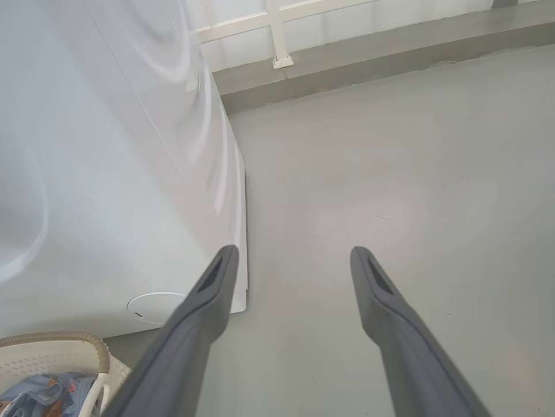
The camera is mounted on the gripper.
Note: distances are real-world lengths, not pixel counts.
Point x=521, y=328 and point x=261, y=373 are 35 centimetres apart.
The camera is separated from point x=218, y=110 by 53 centimetres.
Depth-wise, of point x=261, y=373 and point x=284, y=167, the nearer is point x=261, y=373.
